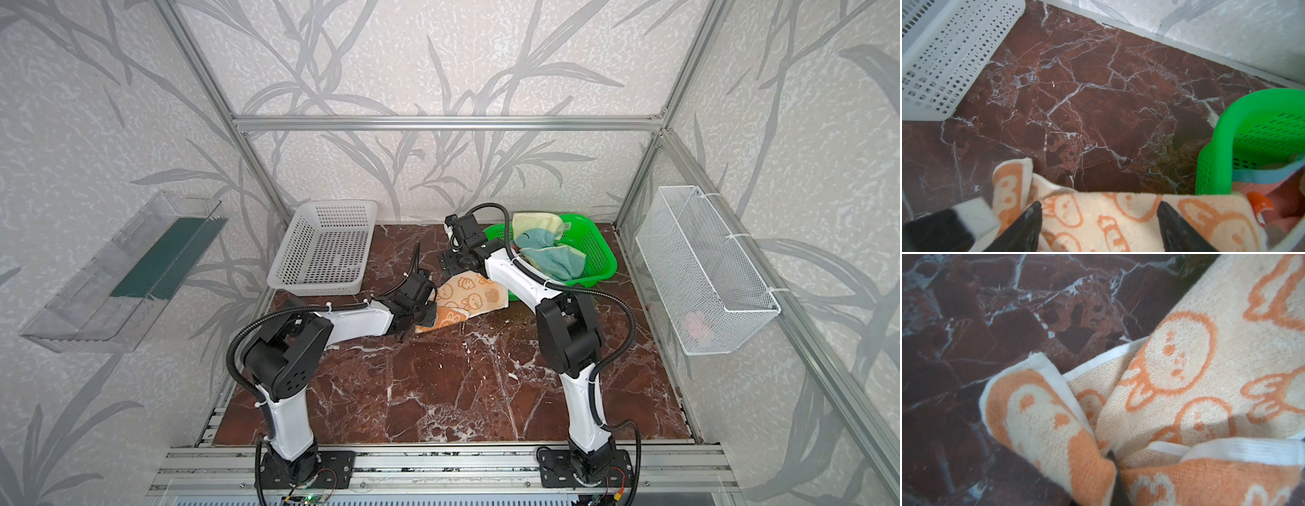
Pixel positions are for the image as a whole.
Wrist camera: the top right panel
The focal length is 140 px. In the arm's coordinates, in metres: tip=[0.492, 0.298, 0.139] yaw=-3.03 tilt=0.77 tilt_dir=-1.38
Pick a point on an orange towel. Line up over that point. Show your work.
Orange towel: pixel (1120, 217)
Where the gripper would land: (1102, 194)
Offset right in the picture ≈ 0.019 m
Offset up in the picture ≈ -0.021 m
Picture right, in the arm's axes = (cos(yaw), sin(yaw)) = (cos(-3.03), sin(-3.03)) = (-0.994, -0.111)
Picture up, in the arm's axes = (-sin(yaw), cos(yaw)) = (0.111, -0.994)
Move = offset right × picture right + offset up × picture up = 0.019 × (-0.994, -0.111) + (-0.021) × (0.111, -0.994) = (-0.021, 0.019) m
Goal = tip + move = (0.492, 0.298) + (-0.021, 0.019) = (0.471, 0.317) m
Distance to move = √((-0.021)² + 0.019²) = 0.028 m
Already lined up (within 0.02 m)? 0.028 ≥ 0.02, so no
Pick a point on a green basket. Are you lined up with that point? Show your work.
Green basket: pixel (1251, 109)
Where the gripper would land: (1102, 194)
Offset right in the picture ≈ 0.145 m
Offset up in the picture ≈ 0.073 m
Picture right, in the arm's axes = (cos(yaw), sin(yaw)) = (cos(-3.03), sin(-3.03)) = (-0.994, -0.111)
Picture up, in the arm's axes = (-sin(yaw), cos(yaw)) = (0.111, -0.994)
Move = offset right × picture right + offset up × picture up = 0.145 × (-0.994, -0.111) + 0.073 × (0.111, -0.994) = (-0.136, -0.089) m
Goal = tip + move = (0.492, 0.298) + (-0.136, -0.089) = (0.356, 0.209) m
Distance to move = √((-0.136)² + (-0.089)²) = 0.163 m
Lined up (within 0.02 m)? 0.163 ≥ 0.02, so no
